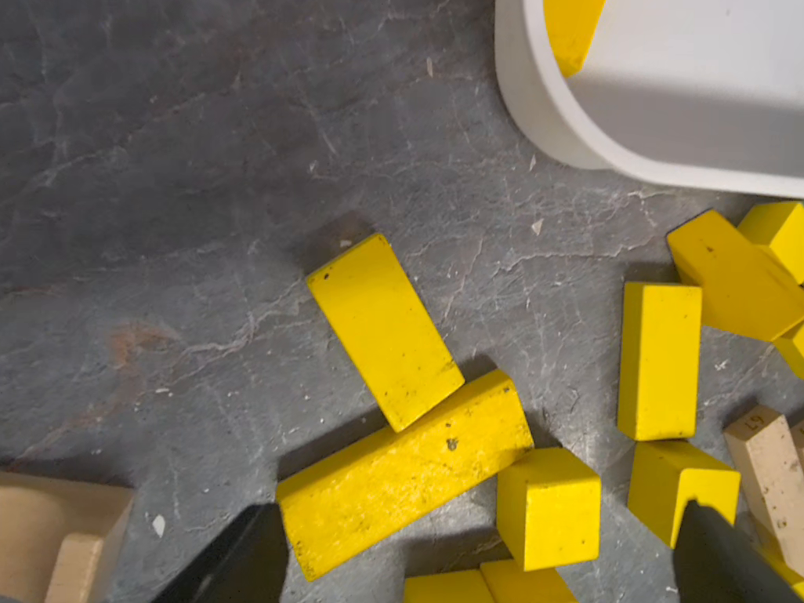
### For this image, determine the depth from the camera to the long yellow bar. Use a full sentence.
The distance between the lens and the long yellow bar is 18.9 cm.

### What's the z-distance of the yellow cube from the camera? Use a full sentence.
The depth at the yellow cube is 19.0 cm.

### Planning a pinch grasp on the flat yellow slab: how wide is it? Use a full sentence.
The real width of the flat yellow slab is roughly 3.1 cm.

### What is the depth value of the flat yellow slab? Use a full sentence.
Measured from the camera, the flat yellow slab is 18.5 cm away.

